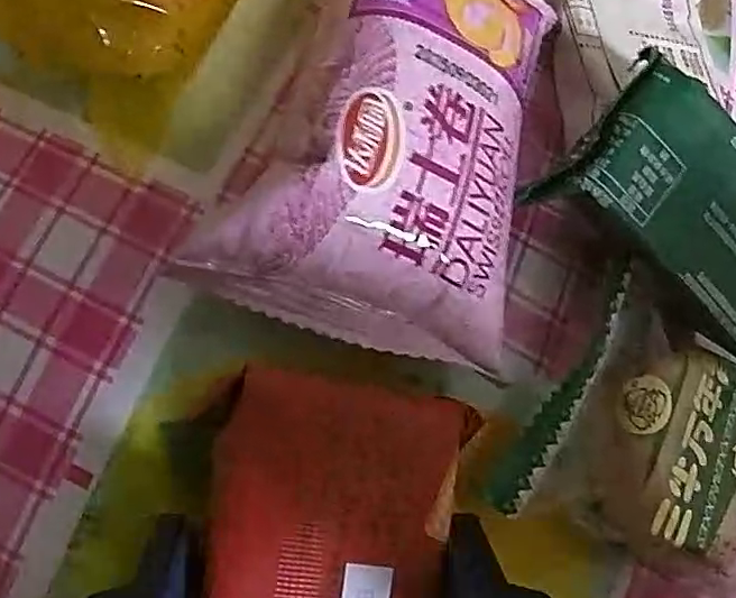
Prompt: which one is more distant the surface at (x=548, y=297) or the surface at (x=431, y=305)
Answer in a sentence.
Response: The farther one is the surface at (x=548, y=297).

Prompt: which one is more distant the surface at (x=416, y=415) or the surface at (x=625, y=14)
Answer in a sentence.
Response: The farther one is the surface at (x=625, y=14).

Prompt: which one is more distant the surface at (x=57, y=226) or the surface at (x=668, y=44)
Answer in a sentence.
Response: The farther one is the surface at (x=668, y=44).

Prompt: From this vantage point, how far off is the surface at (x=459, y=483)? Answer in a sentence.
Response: It's 13.9 cm away.

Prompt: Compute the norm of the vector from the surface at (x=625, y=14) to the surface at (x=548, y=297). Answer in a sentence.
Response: That's roughly 8.5 cm.

